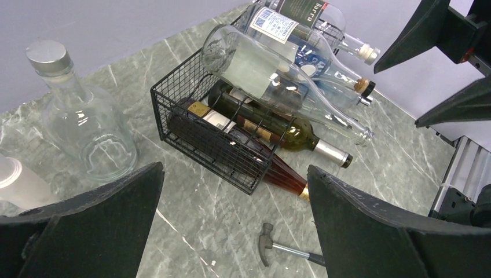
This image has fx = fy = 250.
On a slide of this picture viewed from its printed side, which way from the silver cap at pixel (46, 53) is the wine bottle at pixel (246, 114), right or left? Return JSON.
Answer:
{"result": "right"}
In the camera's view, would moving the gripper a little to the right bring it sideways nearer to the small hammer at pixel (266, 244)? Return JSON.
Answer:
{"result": "yes"}
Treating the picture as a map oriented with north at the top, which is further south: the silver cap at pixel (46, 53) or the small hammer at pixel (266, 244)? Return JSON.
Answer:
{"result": "the small hammer"}
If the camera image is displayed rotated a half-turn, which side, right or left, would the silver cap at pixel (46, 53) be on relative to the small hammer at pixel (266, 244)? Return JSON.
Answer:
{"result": "right"}
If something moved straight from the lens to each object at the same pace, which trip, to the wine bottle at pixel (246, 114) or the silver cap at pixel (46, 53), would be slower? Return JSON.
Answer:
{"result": "the wine bottle"}
